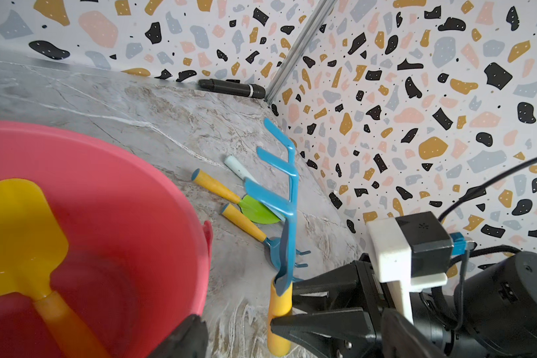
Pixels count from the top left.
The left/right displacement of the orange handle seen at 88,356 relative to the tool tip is 0.21 m left.
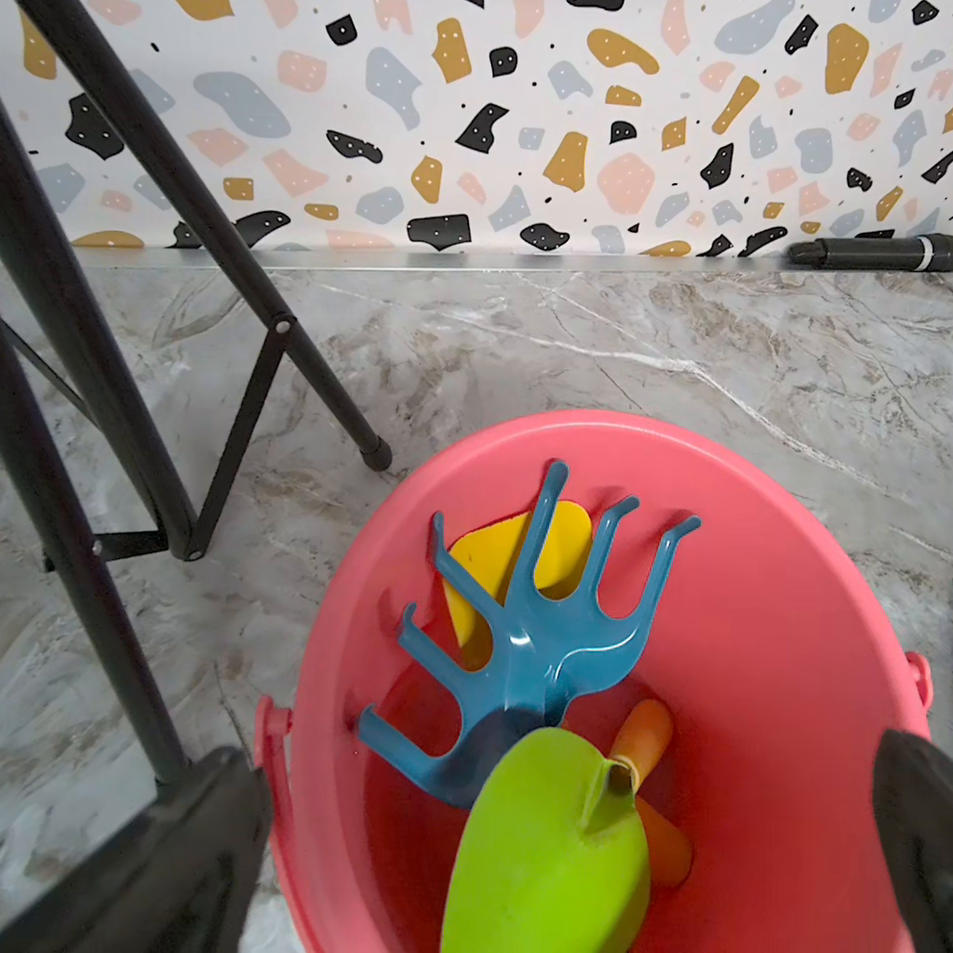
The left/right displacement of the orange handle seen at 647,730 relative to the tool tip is 0.04 m right.
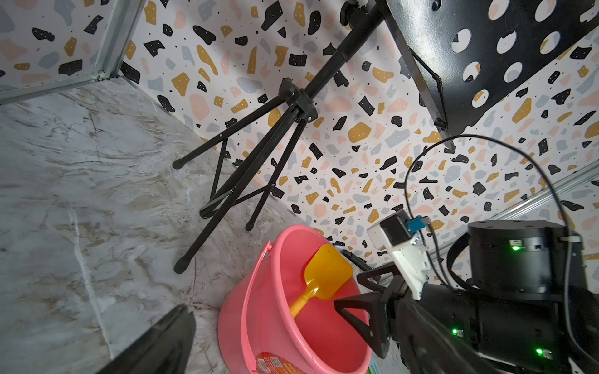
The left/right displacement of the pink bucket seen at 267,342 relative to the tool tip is 0.03 m left.
